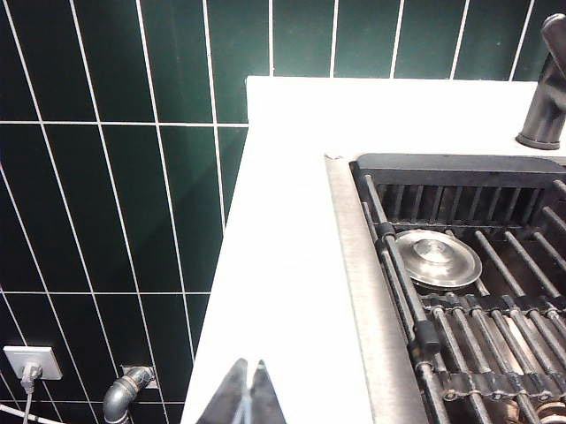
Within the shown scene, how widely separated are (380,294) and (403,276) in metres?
0.038

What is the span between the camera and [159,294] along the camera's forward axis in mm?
695

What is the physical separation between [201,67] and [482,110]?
367mm

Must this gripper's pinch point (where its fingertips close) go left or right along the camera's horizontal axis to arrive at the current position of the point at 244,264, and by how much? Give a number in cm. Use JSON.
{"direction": "left", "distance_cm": 2.3}

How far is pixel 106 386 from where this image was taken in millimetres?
810

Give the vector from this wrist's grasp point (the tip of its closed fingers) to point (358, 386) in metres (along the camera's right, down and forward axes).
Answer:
(0.043, 0.048, 0.104)

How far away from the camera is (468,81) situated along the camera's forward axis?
0.521 m

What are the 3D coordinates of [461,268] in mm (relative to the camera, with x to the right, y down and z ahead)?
(155, 50, 366)

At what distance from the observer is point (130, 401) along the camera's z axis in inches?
30.17

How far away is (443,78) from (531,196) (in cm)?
19.5

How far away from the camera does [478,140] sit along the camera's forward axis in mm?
495

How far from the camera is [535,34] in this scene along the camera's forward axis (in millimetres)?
493

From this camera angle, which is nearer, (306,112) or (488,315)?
(488,315)

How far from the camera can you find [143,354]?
0.772 metres

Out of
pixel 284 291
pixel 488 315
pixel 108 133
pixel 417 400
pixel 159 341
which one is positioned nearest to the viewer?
pixel 417 400

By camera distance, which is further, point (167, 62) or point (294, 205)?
point (167, 62)

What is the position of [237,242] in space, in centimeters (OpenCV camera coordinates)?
(-4.0, 2.2, 30.0)

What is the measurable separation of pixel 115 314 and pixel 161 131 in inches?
14.43

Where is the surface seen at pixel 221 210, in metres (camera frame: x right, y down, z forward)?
(-0.105, -0.004, 0.611)

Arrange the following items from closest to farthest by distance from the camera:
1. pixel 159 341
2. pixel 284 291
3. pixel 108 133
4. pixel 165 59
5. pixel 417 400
pixel 417 400 < pixel 284 291 < pixel 165 59 < pixel 108 133 < pixel 159 341

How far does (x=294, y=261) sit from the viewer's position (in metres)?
0.281

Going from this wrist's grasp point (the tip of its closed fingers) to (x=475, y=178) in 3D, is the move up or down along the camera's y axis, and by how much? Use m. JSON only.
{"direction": "up", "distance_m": 0.073}

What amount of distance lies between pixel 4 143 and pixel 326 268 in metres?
0.520

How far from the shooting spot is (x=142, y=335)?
0.746 m

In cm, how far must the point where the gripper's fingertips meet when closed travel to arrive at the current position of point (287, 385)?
11.4

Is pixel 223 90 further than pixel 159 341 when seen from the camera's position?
No

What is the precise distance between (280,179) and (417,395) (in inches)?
9.52
